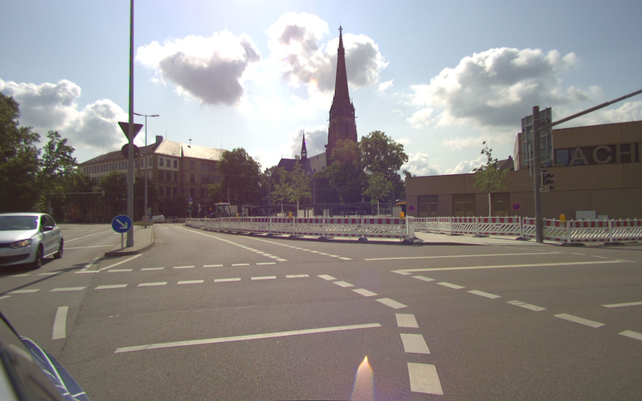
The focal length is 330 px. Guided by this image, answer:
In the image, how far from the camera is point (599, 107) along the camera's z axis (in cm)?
1268

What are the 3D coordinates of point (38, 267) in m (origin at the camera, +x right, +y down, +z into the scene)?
(-7.19, 1.71, 8.65)

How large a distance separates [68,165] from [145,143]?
1160 inches

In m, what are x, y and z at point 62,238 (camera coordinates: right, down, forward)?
(-8.18, 1.23, 10.75)

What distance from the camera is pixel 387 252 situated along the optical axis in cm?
1135

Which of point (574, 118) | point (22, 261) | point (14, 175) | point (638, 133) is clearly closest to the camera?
point (22, 261)

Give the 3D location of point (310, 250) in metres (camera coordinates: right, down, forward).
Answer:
(-0.20, 1.79, 12.01)

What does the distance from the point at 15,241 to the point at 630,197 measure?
109 feet

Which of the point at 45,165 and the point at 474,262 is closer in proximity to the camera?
the point at 474,262

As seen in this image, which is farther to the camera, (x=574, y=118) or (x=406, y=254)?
(x=574, y=118)

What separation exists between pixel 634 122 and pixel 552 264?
921 inches

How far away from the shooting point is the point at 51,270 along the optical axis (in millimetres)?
8030

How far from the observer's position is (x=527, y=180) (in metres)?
26.5

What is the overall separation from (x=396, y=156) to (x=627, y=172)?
52371 millimetres

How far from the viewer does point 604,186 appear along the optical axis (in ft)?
79.6

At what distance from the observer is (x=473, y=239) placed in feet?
53.8

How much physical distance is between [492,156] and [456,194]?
26.1 ft

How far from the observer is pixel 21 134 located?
50691 mm

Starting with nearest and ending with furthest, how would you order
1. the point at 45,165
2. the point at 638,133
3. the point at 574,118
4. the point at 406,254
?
the point at 406,254 → the point at 574,118 → the point at 638,133 → the point at 45,165

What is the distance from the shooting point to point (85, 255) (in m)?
11.2

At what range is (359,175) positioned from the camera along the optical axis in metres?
76.4

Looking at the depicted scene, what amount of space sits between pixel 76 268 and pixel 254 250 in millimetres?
5544

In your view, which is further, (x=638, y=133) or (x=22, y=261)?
(x=638, y=133)
